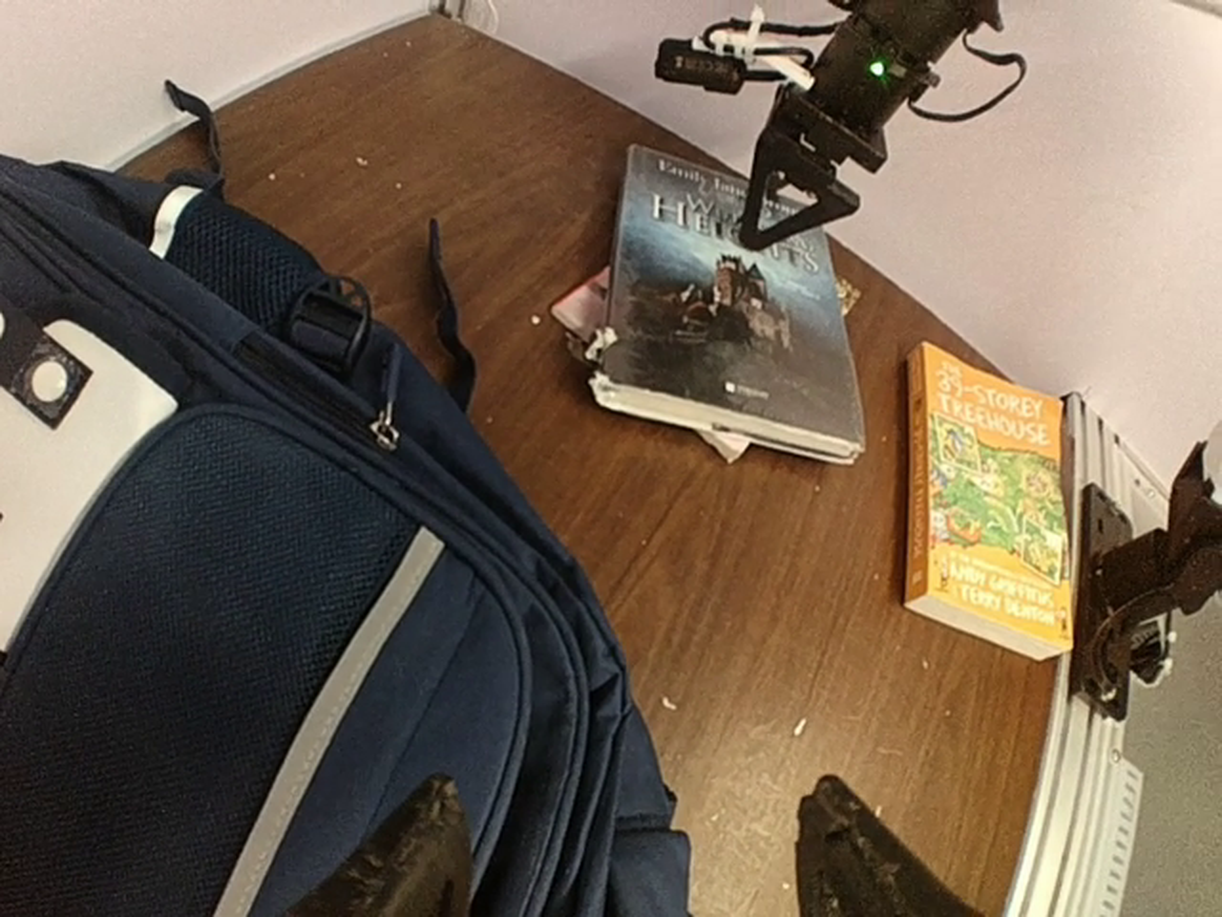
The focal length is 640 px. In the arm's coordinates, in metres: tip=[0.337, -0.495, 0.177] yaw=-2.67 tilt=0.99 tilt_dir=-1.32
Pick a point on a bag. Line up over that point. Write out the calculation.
Bag: at (302, 606)
Where the gripper would land: (524, 811)
Error right in the picture ≈ -0.073 m
Error up in the picture ≈ 0.052 m
Picture right, in the arm's axes = (cos(yaw), sin(yaw)) = (cos(-2.67), sin(-2.67)) = (-0.891, -0.454)
Picture up, in the arm's axes = (-sin(yaw), cos(yaw)) = (0.454, -0.891)
Move = error right · picture right + error up · picture up = -0.073 · (-0.891, -0.454) + 0.052 · (0.454, -0.891) = (0.089, -0.013) m
Target = tip + move = (0.337, -0.495) + (0.089, -0.013) = (0.426, -0.508) m
Distance to move = √(0.089² + (-0.013)²) = 0.090 m
Already lined up (within 0.02 m)? 0.090 ≥ 0.02, so no
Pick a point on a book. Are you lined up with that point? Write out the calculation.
Book: at (986, 514)
Where the gripper would land: (524, 811)
Error right in the picture ≈ 0.279 m
Error up in the picture ≈ 0.163 m
Picture right, in the arm's axes = (cos(yaw), sin(yaw)) = (cos(-2.67), sin(-2.67)) = (-0.891, -0.454)
Picture up, in the arm's axes = (-sin(yaw), cos(yaw)) = (0.454, -0.891)
Move = error right · picture right + error up · picture up = 0.279 · (-0.891, -0.454) + 0.163 · (0.454, -0.891) = (-0.175, -0.272) m
Target = tip + move = (0.337, -0.495) + (-0.175, -0.272) = (0.162, -0.767) m
Distance to move = √((-0.175)² + (-0.272)²) = 0.323 m
Lined up (within 0.02 m)? 0.323 ≥ 0.02, so no
